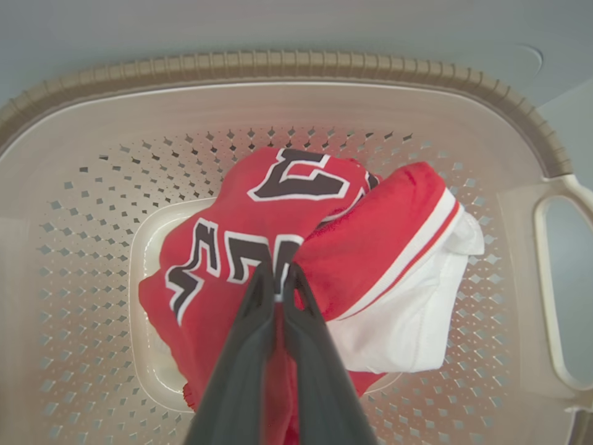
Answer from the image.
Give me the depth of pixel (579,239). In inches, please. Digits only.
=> 13.7
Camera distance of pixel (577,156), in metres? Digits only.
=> 0.360
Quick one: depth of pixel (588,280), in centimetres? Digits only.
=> 35.5
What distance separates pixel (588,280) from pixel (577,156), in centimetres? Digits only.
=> 14.6
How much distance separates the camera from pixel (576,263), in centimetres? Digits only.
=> 35.0
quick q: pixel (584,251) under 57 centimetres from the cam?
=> Yes
